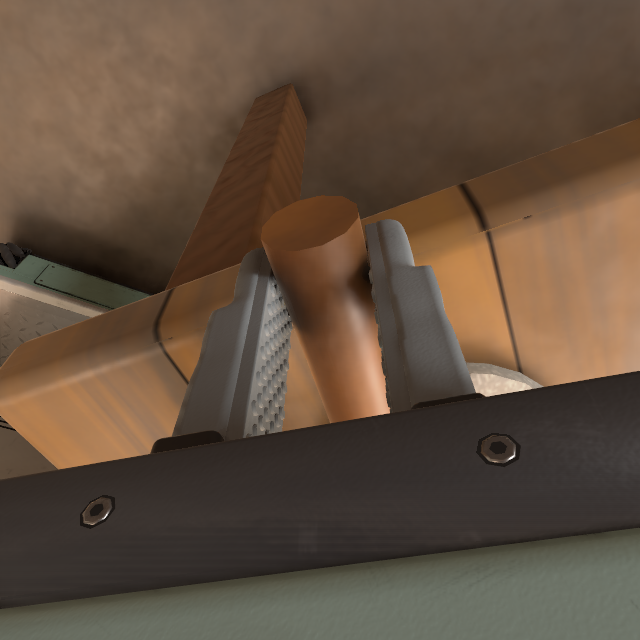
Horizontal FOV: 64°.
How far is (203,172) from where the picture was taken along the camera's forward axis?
93.8 cm

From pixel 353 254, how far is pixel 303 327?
0.03m

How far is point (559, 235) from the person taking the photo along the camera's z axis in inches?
7.34

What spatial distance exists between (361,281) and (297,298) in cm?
1.7

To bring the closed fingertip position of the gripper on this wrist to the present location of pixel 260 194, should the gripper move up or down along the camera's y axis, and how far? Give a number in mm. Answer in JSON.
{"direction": "up", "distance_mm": 94}

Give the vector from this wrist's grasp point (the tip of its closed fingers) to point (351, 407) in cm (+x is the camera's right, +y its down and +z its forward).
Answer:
(0.8, 4.4, 0.6)

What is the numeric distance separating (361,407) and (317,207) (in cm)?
6.3

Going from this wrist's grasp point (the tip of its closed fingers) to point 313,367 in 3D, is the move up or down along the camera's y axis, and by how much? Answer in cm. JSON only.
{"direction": "down", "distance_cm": 3.1}

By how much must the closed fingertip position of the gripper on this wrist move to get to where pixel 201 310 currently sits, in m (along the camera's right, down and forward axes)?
(-0.052, 0.013, 0.063)

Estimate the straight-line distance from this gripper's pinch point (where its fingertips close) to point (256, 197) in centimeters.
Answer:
31.4

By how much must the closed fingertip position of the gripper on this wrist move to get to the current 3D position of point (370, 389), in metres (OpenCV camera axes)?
(0.013, 0.038, 0.002)

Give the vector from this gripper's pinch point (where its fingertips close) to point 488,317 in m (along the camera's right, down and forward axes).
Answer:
(0.067, 0.016, 0.056)

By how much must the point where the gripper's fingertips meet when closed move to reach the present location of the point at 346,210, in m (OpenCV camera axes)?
(0.005, -0.011, -0.023)

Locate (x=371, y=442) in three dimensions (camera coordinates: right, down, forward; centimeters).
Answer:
(0.6, 1.5, 6.3)

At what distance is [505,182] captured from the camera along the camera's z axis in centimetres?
19.9

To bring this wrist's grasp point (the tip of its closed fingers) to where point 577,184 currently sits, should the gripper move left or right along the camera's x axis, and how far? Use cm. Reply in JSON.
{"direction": "right", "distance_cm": 8.9}

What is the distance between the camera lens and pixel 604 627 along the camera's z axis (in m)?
0.04

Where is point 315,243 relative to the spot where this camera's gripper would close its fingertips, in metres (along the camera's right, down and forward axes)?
(-0.003, -0.001, -0.031)

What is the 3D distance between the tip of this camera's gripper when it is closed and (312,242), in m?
0.03

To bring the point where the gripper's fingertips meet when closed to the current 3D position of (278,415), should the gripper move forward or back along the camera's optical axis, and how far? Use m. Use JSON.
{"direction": "back", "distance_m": 0.040}
